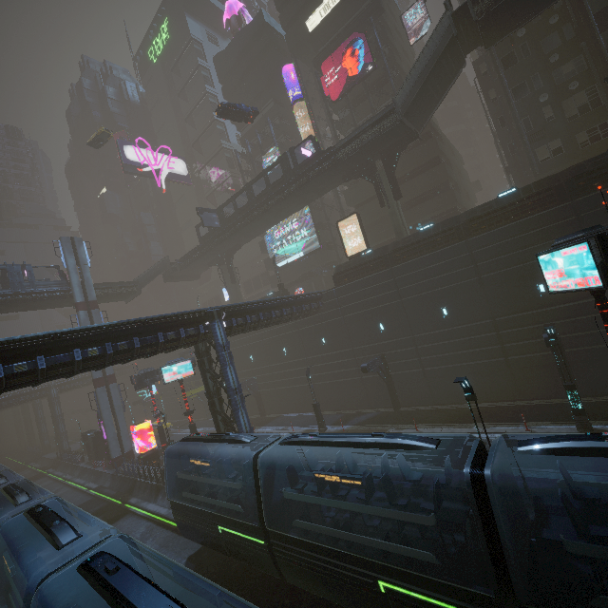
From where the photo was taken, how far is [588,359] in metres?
18.7

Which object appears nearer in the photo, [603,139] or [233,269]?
[603,139]

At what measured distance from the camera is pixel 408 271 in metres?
24.9

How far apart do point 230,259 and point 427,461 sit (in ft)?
118

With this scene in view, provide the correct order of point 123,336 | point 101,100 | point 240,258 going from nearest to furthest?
point 123,336 < point 240,258 < point 101,100

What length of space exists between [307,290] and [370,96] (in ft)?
83.0

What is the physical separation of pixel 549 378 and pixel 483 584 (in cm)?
1701

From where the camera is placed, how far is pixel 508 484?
798 cm

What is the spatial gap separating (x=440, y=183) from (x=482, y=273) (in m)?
16.4

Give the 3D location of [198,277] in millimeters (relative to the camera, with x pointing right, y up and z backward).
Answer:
(-18511, 4565, -53125)

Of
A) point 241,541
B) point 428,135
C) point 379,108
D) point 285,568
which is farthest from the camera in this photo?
point 379,108

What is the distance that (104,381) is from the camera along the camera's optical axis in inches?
1371

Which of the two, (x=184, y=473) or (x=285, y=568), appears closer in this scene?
(x=285, y=568)

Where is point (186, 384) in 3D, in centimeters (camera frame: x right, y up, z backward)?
(-1890, -1293, -4897)

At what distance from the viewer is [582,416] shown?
15.5m

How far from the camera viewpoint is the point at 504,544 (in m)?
6.78

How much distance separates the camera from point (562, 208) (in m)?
18.6

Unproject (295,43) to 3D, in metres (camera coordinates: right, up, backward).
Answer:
(-1.09, 35.36, -41.22)

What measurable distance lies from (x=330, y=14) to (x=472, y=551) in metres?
51.6

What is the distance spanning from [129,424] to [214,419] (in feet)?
178

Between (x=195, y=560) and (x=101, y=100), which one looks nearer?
(x=195, y=560)

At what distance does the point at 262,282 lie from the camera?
57281 mm

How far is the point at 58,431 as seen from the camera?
51406mm
